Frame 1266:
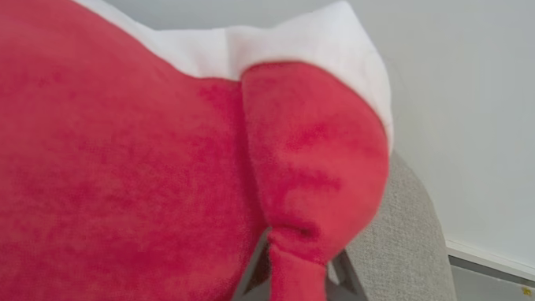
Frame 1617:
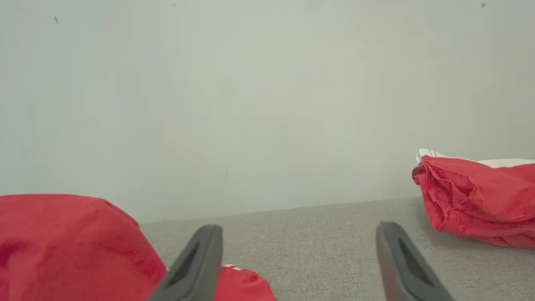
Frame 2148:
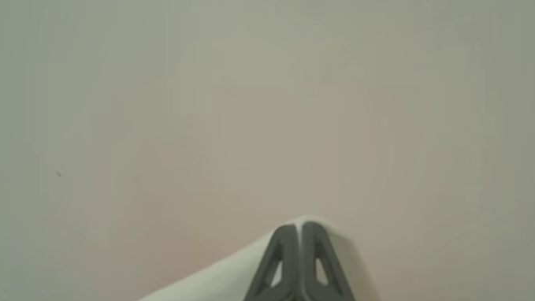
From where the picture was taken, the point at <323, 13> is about 325mm away.
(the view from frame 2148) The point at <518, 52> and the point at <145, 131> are 351mm apart.
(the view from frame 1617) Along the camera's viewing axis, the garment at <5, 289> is 204mm out.
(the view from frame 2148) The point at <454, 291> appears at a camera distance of 329mm.
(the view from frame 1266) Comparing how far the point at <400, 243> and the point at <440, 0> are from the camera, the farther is the point at <440, 0>.
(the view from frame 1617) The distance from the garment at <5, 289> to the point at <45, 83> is 469mm.
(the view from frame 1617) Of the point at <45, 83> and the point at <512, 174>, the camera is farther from the point at <45, 83>.
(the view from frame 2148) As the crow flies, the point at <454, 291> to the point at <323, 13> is 274mm.
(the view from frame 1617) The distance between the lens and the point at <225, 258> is 350mm.
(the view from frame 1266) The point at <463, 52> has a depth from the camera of 345mm.
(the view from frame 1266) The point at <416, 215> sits 248mm from the camera.
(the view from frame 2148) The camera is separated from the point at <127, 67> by 417mm.
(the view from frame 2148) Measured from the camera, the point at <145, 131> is 429mm away.
